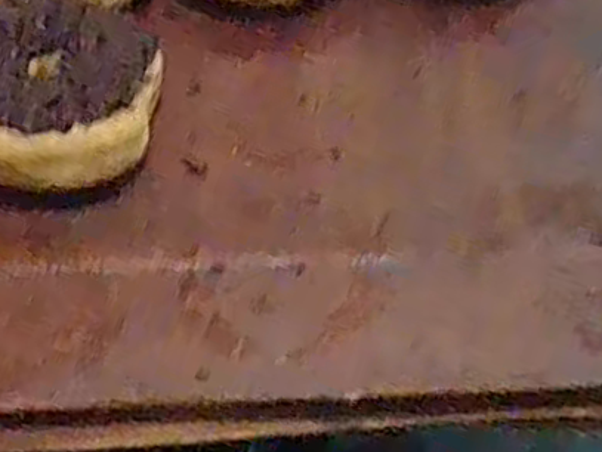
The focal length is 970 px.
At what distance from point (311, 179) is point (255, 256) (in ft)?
0.14

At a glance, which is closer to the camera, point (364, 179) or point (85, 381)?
point (85, 381)

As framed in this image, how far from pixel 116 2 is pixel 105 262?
4.67 inches

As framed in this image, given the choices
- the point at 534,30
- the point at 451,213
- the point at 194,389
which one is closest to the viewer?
the point at 194,389

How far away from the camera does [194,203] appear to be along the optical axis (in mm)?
365

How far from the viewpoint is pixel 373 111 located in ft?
1.29

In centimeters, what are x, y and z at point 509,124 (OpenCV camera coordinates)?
(8.3, -4.1, 39.1)

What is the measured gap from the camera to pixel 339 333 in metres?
0.34

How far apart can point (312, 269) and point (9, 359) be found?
11.0cm

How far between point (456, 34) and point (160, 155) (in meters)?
0.14

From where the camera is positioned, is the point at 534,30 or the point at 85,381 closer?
the point at 85,381

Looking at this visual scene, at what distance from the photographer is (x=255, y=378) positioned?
327mm

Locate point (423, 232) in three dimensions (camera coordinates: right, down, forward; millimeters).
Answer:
(45, 2, 359)

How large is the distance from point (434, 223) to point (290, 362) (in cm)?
7.7

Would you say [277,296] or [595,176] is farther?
[595,176]

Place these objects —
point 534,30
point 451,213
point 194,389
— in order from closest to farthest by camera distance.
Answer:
point 194,389 → point 451,213 → point 534,30

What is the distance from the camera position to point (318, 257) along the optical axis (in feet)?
1.15

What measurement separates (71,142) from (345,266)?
10.8 cm

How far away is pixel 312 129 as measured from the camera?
15.25 inches

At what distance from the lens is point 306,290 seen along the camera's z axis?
1.131ft

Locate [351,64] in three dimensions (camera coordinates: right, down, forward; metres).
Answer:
(0.021, -0.069, 0.410)

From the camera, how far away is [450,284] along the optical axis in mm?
348

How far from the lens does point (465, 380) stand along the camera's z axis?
1.081 feet
